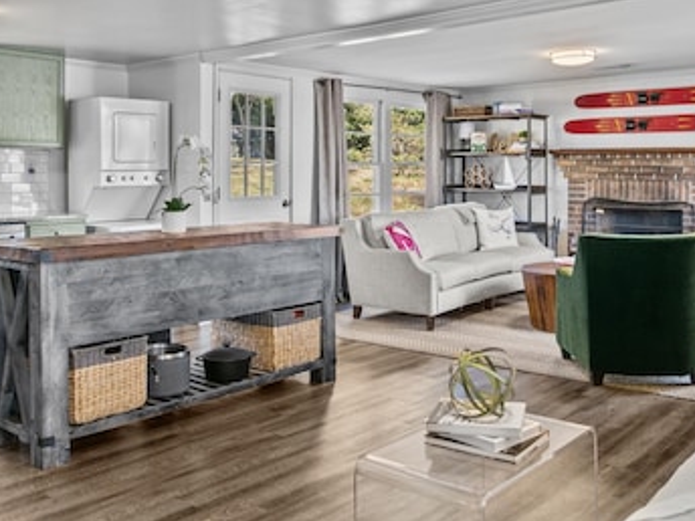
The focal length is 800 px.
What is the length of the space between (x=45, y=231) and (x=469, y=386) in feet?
15.8

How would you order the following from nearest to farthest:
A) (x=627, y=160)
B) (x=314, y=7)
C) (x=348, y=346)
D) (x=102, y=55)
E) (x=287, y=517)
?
(x=287, y=517), (x=314, y=7), (x=348, y=346), (x=102, y=55), (x=627, y=160)

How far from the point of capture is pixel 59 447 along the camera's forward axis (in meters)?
3.64

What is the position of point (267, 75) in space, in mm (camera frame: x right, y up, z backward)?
(-778, 1810, -7717)

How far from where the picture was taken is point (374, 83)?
8.85m

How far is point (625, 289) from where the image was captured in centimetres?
453

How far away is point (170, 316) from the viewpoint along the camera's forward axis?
13.4 ft

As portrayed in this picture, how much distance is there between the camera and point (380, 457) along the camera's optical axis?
234cm

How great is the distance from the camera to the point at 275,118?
7919 millimetres

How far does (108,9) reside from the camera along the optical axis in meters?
5.14

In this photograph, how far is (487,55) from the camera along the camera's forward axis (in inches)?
279

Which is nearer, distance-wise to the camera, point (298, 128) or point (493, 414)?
point (493, 414)

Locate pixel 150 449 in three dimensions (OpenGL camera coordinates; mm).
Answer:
(-913, -873, -3837)

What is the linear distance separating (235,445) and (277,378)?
0.78 meters

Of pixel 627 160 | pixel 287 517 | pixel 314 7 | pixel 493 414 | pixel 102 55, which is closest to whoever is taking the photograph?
pixel 493 414

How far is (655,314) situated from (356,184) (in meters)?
4.90

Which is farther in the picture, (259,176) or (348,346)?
(259,176)

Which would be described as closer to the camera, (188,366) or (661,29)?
(188,366)

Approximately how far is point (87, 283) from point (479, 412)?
209 centimetres

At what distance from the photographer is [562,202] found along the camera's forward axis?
9156mm

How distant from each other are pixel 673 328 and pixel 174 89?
4780mm

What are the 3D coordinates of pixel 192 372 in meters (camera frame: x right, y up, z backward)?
(-0.87, -0.63, -4.63)

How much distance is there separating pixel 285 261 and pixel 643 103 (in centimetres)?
534
